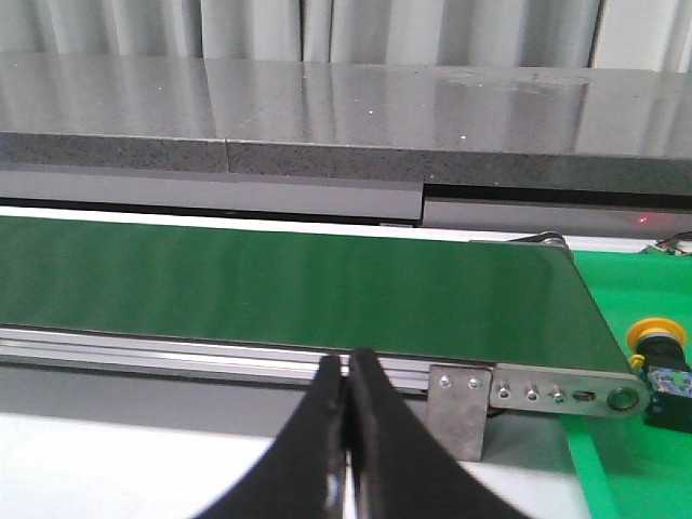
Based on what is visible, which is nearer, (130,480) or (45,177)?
(130,480)

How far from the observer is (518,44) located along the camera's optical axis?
42.66 inches

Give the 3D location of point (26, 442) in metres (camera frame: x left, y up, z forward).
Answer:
(0.200, -0.120, 0.329)

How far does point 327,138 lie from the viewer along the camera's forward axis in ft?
1.94

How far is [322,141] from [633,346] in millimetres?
359

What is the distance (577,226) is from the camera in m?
0.58

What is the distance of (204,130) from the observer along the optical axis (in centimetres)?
62.1

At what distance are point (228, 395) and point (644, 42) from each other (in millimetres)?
1049

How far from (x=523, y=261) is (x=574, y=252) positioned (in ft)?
0.40

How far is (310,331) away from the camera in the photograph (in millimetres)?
314

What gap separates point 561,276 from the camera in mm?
368

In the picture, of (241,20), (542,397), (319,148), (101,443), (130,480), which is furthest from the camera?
(241,20)

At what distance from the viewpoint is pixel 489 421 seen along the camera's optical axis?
13.34 inches

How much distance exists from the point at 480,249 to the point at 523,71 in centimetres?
74.9

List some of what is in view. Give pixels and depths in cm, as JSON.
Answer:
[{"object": "metal bracket", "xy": [460, 406], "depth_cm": 29.5}, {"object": "button", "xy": [660, 362], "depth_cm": 34.6}, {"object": "green belt", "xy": [293, 285], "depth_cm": 35.9}]

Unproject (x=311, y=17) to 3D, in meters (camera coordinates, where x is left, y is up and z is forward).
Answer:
(0.079, 0.477, 1.101)

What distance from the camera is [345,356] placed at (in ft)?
0.93

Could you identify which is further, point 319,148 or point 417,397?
point 319,148
